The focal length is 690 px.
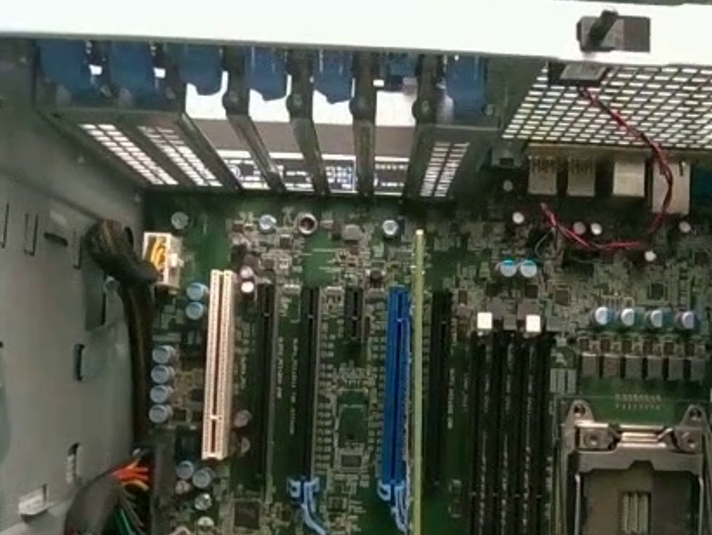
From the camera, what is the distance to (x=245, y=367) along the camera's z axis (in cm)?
32.4

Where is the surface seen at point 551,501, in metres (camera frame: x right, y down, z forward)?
(0.092, 0.110, 0.311)

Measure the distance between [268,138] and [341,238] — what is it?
0.299 ft

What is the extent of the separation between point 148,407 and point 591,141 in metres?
0.234

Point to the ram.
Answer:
[419,393]

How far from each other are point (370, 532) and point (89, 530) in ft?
0.416

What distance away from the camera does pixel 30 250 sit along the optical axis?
229 mm

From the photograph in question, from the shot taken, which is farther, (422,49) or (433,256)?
(433,256)

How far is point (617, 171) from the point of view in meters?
0.303

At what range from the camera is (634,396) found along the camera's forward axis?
31.7 centimetres

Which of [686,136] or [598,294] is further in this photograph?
[598,294]

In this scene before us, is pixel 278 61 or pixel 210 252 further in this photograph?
pixel 210 252

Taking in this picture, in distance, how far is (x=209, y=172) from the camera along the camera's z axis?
0.302 m

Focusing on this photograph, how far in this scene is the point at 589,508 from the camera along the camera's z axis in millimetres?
308

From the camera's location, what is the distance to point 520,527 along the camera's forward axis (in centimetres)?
30.8

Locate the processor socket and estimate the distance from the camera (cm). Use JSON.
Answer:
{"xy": [631, 508], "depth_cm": 30.8}

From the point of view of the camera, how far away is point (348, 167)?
28.5cm

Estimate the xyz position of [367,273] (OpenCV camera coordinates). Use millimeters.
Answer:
(6, 3, 329)

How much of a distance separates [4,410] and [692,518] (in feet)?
0.966
